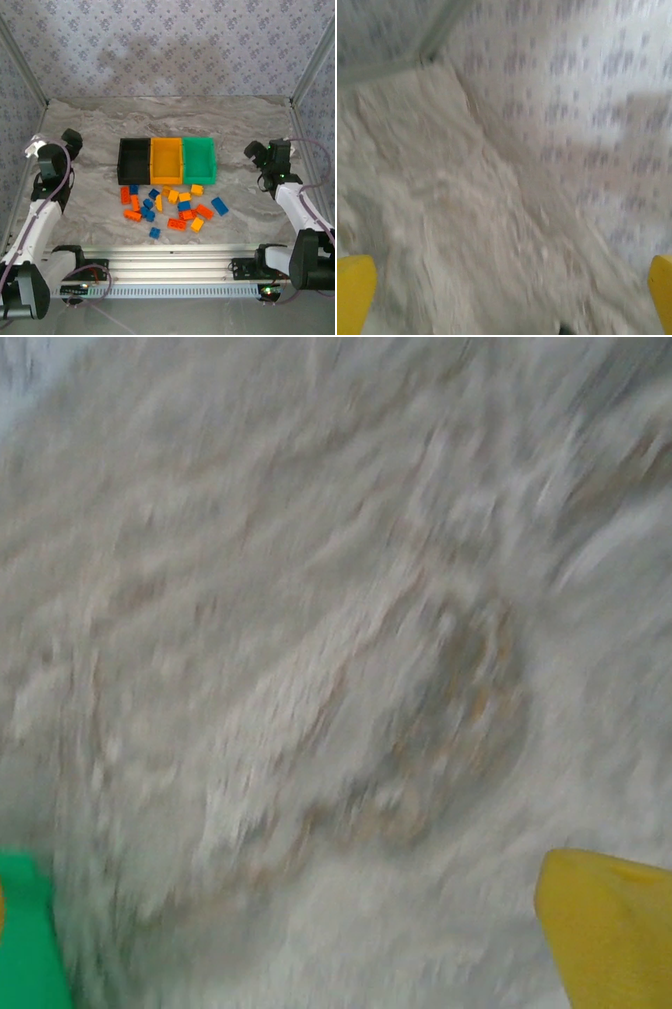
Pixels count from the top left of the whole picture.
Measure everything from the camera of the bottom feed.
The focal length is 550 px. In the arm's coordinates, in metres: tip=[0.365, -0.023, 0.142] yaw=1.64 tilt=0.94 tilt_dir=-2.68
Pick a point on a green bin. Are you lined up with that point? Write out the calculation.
Green bin: pixel (24, 953)
Where the gripper would land if lowered straight down: (432, 888)
Error right in the image: about -0.177 m
Error up in the image: about -0.024 m
Image right, in the arm's axes = (cos(yaw), sin(yaw)) = (cos(1.64), sin(1.64)) = (-0.069, 0.998)
Image up, in the arm's axes = (-sin(yaw), cos(yaw)) = (-0.998, -0.069)
Move = error right * image right + error up * image up = -0.177 * (-0.069, 0.998) + (-0.024) * (-0.998, -0.069) = (0.036, -0.175) m
New position = tip + move = (0.365, -0.023) + (0.036, -0.175) = (0.401, -0.198) m
Length of the move = sqrt(0.036^2 + (-0.175)^2) = 0.179 m
Lined up (within 0.02 m)? 0.179 >= 0.02, so no
